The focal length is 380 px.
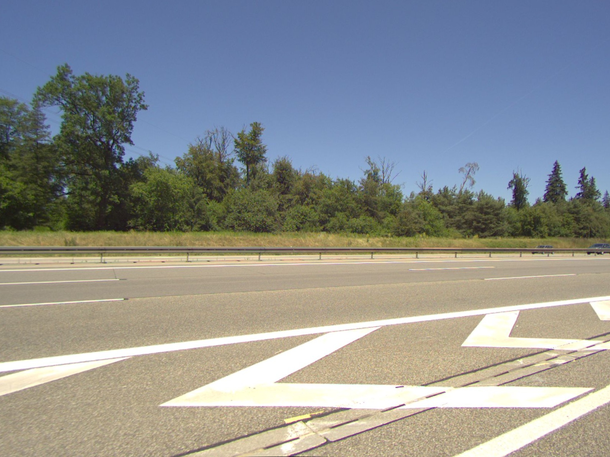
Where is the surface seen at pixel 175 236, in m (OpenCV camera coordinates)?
(-15.52, 0.92, 44.36)

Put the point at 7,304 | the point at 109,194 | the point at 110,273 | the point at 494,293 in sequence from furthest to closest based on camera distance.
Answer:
the point at 109,194, the point at 110,273, the point at 494,293, the point at 7,304

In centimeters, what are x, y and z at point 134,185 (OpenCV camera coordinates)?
(-2666, -644, 5773)

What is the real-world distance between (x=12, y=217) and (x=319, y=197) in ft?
170

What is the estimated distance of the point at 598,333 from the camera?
235 inches

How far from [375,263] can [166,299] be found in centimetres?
1166

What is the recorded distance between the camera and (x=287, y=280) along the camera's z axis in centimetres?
1127

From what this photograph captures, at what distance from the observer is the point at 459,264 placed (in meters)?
18.0

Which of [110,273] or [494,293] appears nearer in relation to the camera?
[494,293]

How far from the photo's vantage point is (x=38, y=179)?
2058 inches

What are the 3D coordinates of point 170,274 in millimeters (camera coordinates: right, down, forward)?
(-4452, 1460, 12283)

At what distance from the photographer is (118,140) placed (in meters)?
59.7

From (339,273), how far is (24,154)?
179 ft

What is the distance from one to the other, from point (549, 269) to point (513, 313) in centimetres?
1048

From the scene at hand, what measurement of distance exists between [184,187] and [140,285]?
182 feet

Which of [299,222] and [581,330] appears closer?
[581,330]

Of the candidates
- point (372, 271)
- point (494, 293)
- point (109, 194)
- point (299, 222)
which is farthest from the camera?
point (299, 222)

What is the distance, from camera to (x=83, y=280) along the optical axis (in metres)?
10.5

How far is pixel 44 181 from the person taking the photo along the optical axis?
51353 mm

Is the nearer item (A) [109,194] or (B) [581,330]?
(B) [581,330]

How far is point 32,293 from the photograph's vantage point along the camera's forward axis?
8.32 meters

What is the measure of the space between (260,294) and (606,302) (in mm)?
7611

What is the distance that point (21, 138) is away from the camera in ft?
166
